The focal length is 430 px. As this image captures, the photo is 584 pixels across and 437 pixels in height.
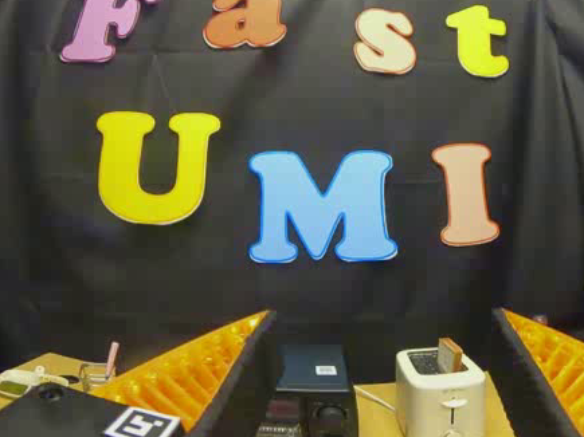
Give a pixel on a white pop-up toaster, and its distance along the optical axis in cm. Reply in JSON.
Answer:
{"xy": [441, 398], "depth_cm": 57.1}

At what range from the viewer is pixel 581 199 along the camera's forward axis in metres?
0.949

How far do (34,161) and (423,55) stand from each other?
110.9 centimetres

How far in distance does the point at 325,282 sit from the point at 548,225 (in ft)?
2.029

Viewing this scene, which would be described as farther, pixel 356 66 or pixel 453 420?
pixel 356 66

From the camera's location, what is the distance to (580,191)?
3.129 feet

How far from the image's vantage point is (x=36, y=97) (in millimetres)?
969

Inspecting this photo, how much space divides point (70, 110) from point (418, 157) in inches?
36.00

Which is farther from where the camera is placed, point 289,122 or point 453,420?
point 289,122

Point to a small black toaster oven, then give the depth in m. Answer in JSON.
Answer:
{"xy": [308, 425], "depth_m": 0.532}

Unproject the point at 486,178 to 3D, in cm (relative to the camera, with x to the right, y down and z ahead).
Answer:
(51.2, -11.0, 106.1)

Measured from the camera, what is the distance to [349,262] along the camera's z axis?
1026mm

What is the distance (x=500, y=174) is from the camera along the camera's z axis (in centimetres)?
106.5

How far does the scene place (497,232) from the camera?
1.060m

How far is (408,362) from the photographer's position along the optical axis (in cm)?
71.5

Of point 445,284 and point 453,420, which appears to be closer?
point 453,420

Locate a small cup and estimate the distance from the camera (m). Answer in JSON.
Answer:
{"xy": [100, 374], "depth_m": 0.872}

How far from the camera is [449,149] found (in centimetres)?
105.6

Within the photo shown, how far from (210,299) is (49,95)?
0.716m

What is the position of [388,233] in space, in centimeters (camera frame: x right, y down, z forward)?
(23.1, 4.6, 103.5)
